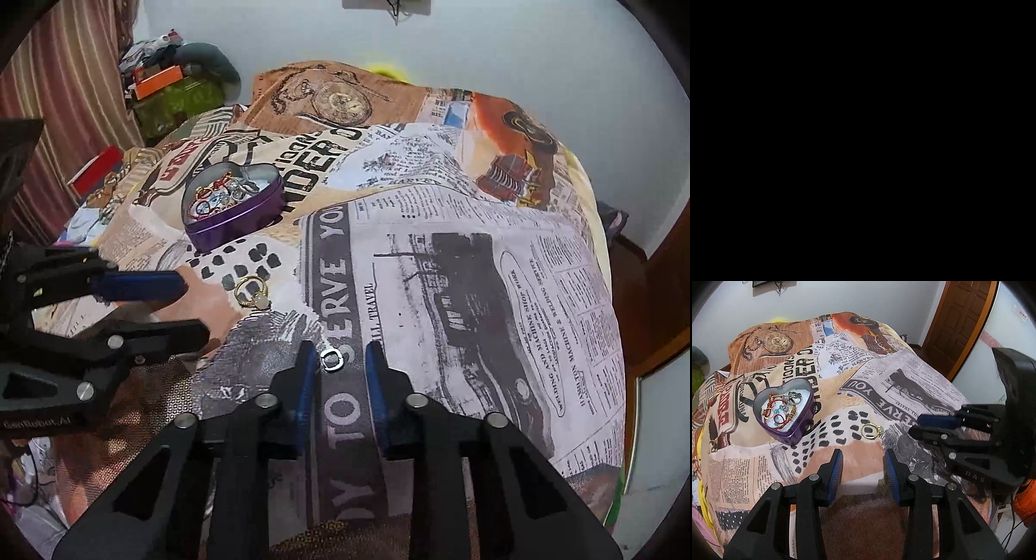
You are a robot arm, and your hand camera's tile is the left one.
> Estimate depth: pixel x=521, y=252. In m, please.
0.184 m
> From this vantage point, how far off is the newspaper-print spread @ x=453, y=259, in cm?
17.0 cm
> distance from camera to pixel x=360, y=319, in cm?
13.6 cm
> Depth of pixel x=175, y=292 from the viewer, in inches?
5.4 in
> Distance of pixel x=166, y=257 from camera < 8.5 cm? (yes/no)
no
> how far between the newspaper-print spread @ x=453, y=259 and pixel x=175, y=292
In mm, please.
179 mm
